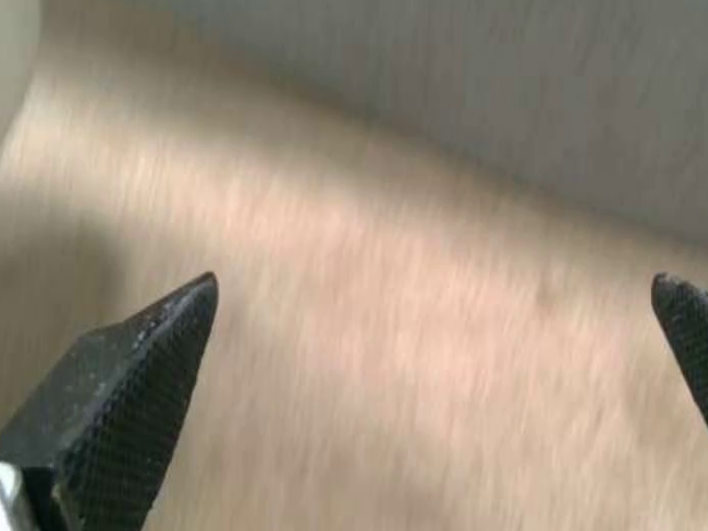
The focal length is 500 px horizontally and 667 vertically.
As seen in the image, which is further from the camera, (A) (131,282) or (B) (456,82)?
(B) (456,82)

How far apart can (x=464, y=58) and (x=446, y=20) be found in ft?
0.107

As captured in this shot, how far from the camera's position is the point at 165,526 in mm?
282

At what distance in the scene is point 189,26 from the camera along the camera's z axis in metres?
0.509

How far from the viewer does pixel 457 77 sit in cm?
48.7

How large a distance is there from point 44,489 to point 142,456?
0.020m

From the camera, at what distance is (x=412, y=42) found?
0.486 meters

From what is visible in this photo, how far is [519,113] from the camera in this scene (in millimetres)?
483

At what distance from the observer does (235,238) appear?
1.274 feet

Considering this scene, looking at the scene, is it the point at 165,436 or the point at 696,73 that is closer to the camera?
the point at 165,436

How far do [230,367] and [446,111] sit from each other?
30.5cm

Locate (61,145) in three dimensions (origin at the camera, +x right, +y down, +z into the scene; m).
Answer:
(-0.239, -0.073, 0.422)

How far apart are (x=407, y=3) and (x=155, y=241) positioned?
27.7cm

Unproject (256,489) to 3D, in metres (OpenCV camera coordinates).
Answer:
(-0.057, 0.100, 0.295)

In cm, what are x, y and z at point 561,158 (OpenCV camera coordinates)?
(21.3, -8.3, 49.4)

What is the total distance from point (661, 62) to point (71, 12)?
55.2 cm

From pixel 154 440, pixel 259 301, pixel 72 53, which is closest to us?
pixel 154 440

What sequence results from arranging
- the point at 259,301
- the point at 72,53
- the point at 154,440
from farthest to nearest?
the point at 72,53, the point at 259,301, the point at 154,440

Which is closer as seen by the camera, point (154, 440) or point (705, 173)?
point (154, 440)

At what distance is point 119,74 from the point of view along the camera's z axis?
0.468 metres

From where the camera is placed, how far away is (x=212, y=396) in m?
0.321

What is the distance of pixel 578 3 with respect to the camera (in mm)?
403

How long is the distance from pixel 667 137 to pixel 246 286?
0.393 metres
